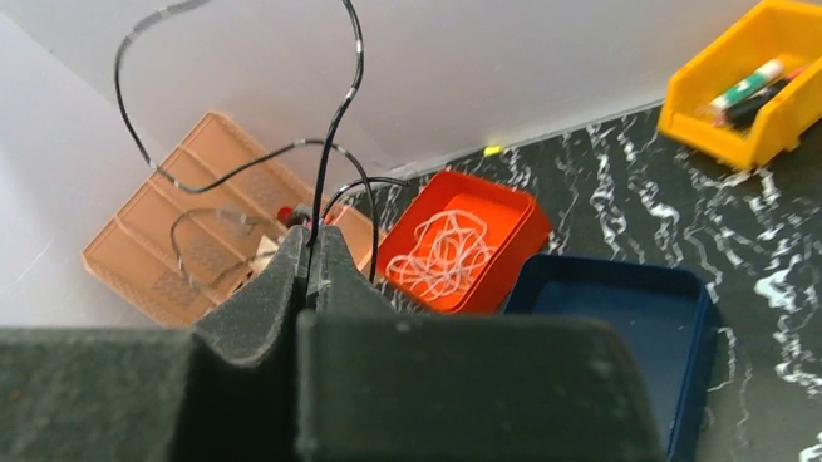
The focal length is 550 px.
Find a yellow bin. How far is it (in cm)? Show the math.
Pixel: (808, 35)
Opposite edges: (730, 28), (810, 126)
Apparent span = √((810 − 730)² + (126 − 28)²) = 127 px
Real span ≈ 13.9 cm
Distance from the camera = focal length × real span / apparent span = 550 × 13.9 / 127 = 60.2 cm
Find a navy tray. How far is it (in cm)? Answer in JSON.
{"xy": [649, 299], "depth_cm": 56.0}
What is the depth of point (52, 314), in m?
0.857
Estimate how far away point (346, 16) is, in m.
0.779
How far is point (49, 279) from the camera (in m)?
0.866
